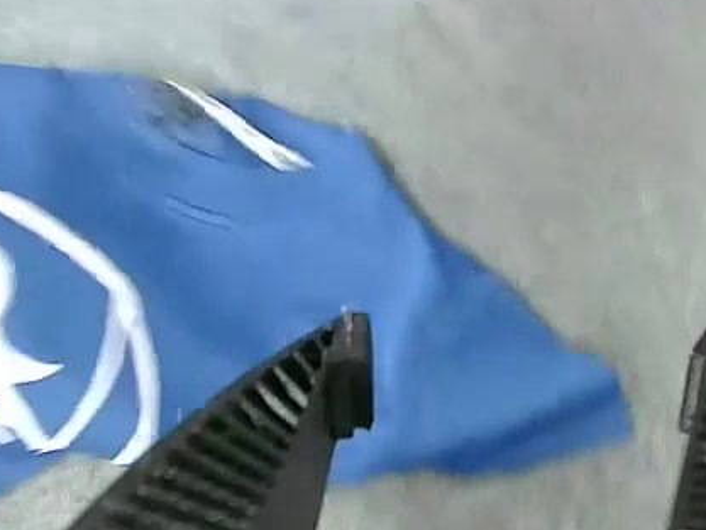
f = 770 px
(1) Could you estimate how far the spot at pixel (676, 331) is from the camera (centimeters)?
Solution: Approximately 29.7 centimeters
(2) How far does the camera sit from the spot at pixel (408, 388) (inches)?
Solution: Approximately 11.0 inches
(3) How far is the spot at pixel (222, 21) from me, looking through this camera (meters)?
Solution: Approximately 0.328 meters
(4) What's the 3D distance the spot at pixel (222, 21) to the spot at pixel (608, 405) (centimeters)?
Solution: Approximately 22.1 centimeters
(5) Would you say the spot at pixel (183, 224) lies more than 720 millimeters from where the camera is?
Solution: No
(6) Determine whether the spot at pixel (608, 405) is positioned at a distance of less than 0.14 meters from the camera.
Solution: No
